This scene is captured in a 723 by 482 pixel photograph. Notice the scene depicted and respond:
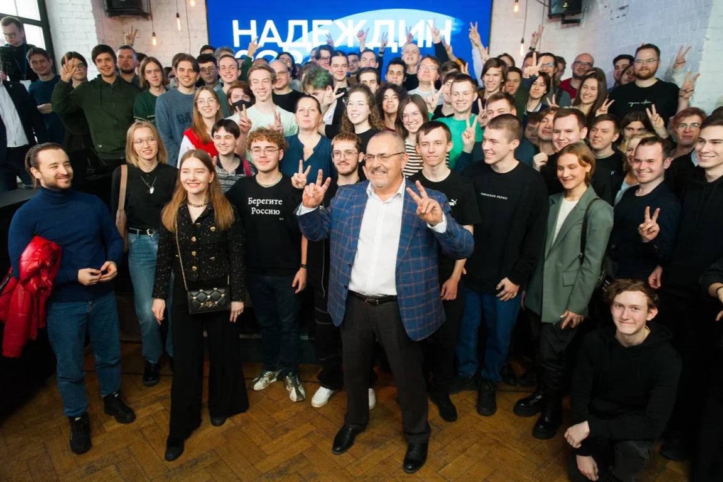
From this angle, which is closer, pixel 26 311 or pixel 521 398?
pixel 26 311

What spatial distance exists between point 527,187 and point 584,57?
12.1ft

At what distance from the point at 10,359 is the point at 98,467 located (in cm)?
103

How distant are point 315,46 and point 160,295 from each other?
20.3 ft

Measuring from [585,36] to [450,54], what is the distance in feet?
9.69

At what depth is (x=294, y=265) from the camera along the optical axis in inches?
110

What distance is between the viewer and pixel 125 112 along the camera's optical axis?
4.16 m

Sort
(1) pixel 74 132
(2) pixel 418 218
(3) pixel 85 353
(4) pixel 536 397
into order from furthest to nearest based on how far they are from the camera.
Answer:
(1) pixel 74 132, (3) pixel 85 353, (4) pixel 536 397, (2) pixel 418 218

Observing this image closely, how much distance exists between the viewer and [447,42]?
7457mm

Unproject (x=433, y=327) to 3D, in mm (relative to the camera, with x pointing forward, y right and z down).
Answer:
(2314, 368, 443)

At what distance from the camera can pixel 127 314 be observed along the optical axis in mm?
3748

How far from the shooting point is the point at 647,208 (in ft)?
7.72

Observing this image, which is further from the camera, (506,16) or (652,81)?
(506,16)

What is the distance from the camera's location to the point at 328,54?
5586mm

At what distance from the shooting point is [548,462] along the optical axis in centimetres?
250

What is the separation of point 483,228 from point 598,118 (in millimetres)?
1307

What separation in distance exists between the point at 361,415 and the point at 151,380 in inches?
62.5

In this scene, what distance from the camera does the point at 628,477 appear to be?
2.22 metres

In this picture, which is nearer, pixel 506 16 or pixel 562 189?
pixel 562 189

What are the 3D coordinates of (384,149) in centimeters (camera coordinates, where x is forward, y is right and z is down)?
(205, 10, -42)

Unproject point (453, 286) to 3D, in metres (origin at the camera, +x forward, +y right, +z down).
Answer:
(2.61, 0.53, 0.26)

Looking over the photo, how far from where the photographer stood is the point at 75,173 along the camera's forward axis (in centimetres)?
368

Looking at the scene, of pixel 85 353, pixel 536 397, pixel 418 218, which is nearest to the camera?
pixel 418 218
